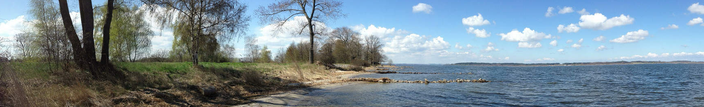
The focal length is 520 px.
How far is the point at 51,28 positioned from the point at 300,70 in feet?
30.9

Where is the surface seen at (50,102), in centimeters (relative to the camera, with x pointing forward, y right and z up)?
(700, -390, -64)

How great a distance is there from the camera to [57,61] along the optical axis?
539 inches

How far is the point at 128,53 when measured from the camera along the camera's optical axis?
120ft

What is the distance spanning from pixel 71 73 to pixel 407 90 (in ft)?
31.9

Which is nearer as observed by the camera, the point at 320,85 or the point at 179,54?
the point at 320,85

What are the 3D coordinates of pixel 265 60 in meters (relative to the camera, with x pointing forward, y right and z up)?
(40.27, -6.55, -0.52)

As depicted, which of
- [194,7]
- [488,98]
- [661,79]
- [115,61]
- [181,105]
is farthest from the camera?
[661,79]

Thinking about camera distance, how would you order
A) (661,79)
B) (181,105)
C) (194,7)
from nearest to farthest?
(181,105), (194,7), (661,79)

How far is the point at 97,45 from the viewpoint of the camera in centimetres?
2929

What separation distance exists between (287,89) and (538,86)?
1111 cm

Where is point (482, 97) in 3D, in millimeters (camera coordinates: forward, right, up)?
(15278, 3905, -1308)

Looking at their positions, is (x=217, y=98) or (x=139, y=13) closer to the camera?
(x=217, y=98)

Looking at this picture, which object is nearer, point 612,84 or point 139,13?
point 612,84

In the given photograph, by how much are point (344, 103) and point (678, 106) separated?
813 centimetres

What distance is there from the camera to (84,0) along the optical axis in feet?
43.9

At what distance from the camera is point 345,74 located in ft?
102

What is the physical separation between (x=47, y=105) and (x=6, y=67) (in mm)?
2705

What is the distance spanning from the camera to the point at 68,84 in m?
10.7

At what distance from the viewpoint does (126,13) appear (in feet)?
103

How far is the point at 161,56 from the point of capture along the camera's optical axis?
1855 inches

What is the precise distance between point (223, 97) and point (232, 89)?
5.28 ft

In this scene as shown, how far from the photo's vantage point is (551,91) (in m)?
18.3
